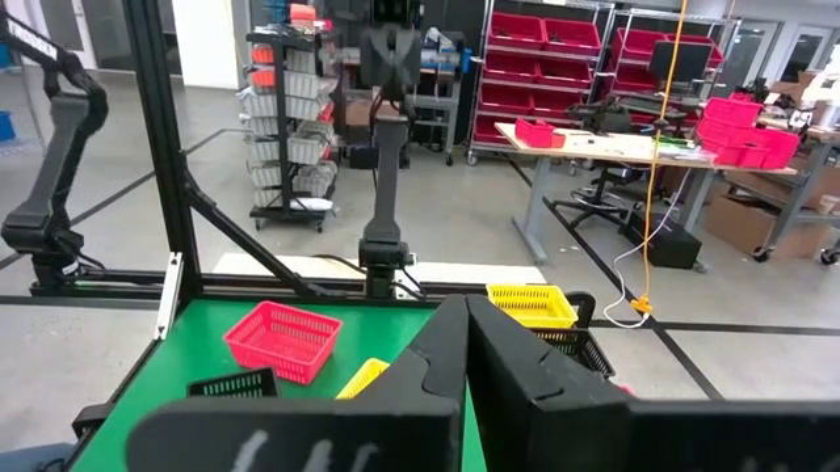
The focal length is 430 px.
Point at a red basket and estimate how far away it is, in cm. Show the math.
Location: (281, 340)
Edge pixels: (235, 326), (328, 354)
Size in the image = sqrt((328 - 235)**2 + (354 - 326)**2) = 97 px
Actual size ~ 15.4 cm
Depth = focal length * actual size / size in the image = 430 * 15.4 / 97 = 68.3 cm
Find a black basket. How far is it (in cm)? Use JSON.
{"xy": [252, 384], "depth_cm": 58.2}
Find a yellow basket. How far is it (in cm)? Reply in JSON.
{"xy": [534, 303], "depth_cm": 83.4}
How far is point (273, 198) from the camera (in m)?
2.72
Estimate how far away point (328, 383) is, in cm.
64.0
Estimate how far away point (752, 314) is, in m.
2.35
